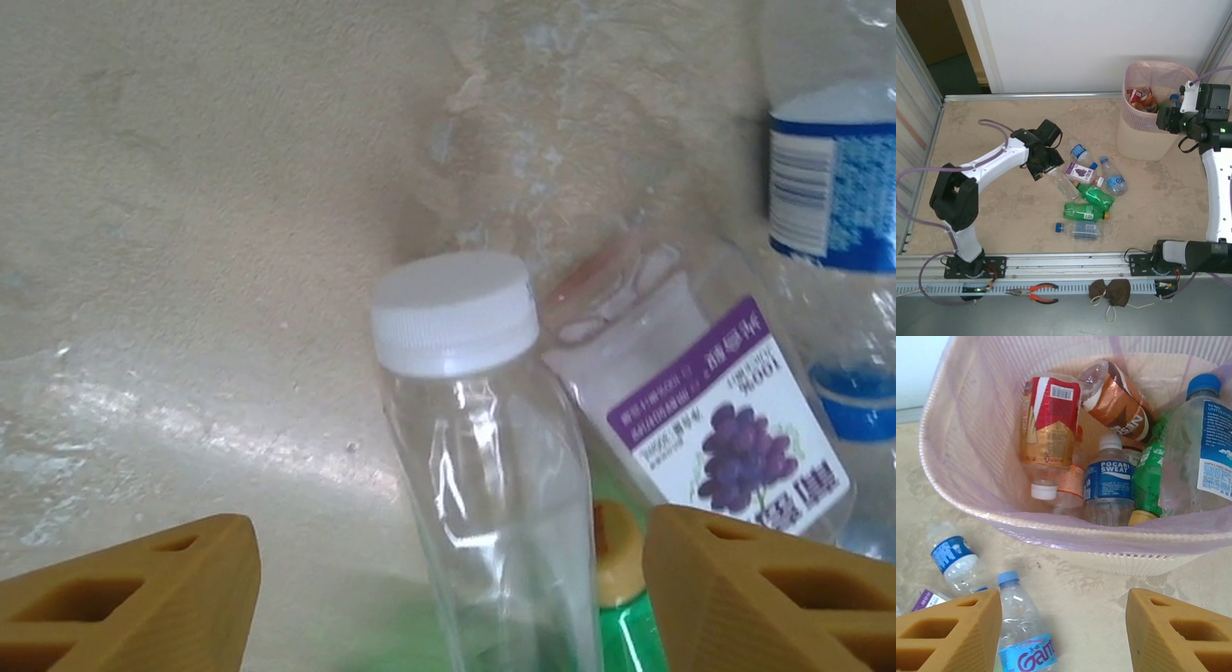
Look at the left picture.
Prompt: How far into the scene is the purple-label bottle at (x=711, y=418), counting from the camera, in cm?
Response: Depth: 16.6 cm.

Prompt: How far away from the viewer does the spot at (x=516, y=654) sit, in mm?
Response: It's about 153 mm away.

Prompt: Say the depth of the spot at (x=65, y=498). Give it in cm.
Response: Roughly 16.6 cm.

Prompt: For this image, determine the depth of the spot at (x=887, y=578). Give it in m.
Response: 0.067 m.

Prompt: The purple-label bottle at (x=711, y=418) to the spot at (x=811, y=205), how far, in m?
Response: Looks like 0.067 m.

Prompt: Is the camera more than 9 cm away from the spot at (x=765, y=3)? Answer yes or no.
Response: yes

